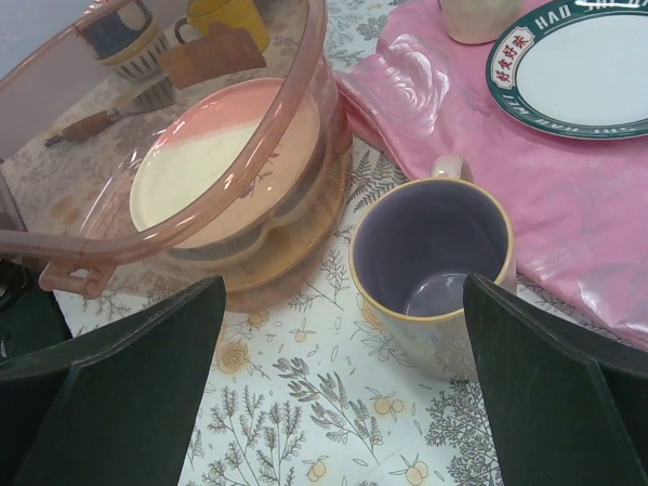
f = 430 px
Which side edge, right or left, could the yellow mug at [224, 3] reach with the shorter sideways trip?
left
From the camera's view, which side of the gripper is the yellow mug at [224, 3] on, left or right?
left
